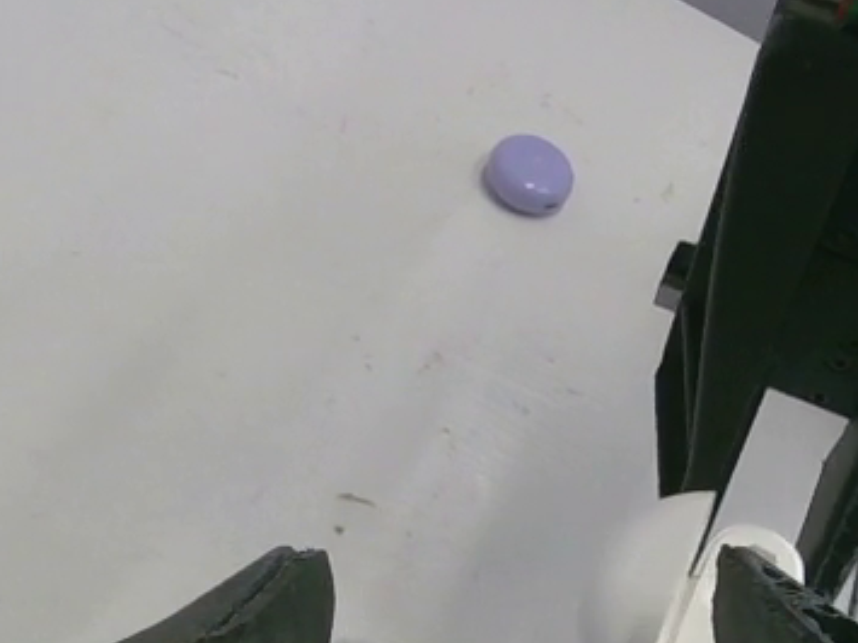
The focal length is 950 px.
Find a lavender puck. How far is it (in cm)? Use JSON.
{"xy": [528, 172], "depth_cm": 52.1}
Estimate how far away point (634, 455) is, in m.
0.470
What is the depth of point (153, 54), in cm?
50.7
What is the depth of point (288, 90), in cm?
52.3
